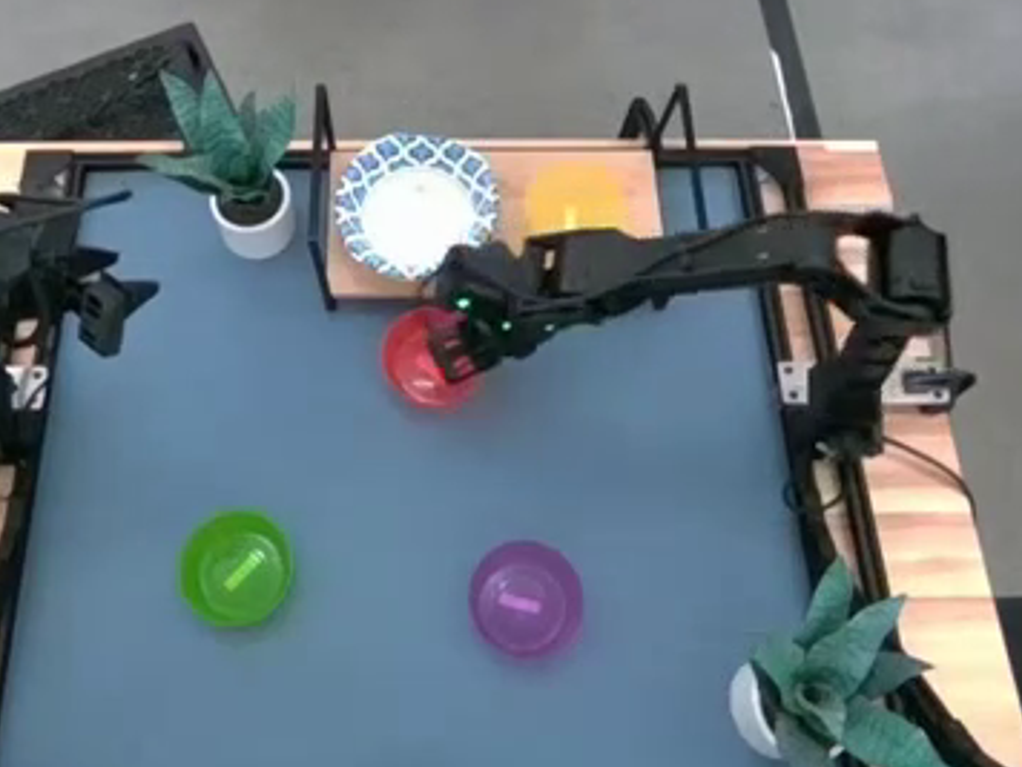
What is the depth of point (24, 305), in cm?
75.0
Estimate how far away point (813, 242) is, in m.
0.68
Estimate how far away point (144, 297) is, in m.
0.83
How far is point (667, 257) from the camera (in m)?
0.74
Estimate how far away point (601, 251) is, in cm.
77.2
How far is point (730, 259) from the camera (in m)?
0.71
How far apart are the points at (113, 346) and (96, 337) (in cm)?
1.6
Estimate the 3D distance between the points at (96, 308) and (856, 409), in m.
0.71
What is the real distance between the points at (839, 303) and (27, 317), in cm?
64.9
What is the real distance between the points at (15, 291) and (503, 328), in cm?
44.5
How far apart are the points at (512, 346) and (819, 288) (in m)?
0.31
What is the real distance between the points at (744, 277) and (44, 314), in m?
0.57
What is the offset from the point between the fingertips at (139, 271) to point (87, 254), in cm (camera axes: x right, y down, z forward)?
-4.5, -1.6, -1.2
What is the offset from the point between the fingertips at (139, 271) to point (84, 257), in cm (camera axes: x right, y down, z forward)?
-4.7, -1.3, -1.3
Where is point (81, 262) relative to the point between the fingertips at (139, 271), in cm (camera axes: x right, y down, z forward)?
-5.0, -0.8, -1.2
